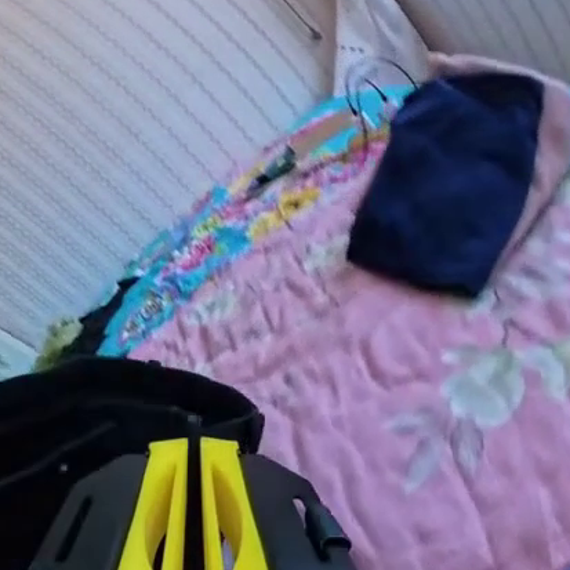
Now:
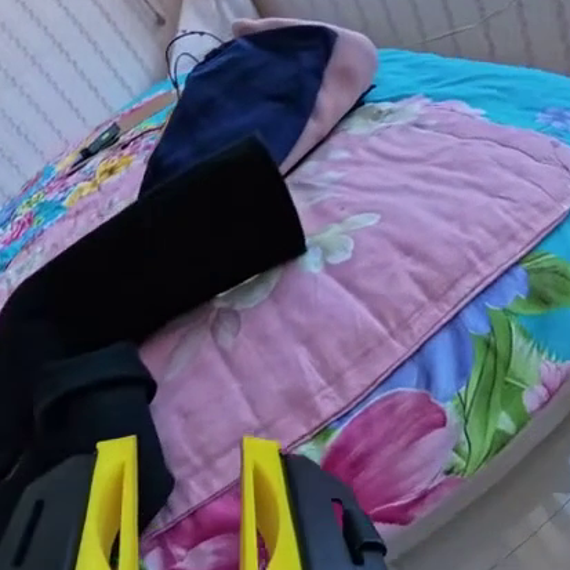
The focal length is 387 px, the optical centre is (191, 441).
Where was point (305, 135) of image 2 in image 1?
[528, 207]
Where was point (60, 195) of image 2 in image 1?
[240, 223]
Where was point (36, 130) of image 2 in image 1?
[204, 149]
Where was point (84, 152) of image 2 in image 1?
[261, 178]
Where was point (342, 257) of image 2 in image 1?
out of view
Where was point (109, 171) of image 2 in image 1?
[294, 205]
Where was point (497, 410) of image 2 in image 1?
out of view
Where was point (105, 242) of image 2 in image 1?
moved
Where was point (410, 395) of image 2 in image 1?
out of view
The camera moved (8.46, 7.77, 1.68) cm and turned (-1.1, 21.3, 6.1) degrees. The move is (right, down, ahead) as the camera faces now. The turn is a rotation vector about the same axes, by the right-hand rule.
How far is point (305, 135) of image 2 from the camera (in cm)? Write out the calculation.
In image 1: (528, 207)
Lens distortion: too large to triangulate
Estimated depth ≈ 39.3 cm
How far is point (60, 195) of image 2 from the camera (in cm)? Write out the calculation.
In image 1: (240, 223)
Lens distortion: too large to triangulate
Estimated depth ≈ 101.4 cm
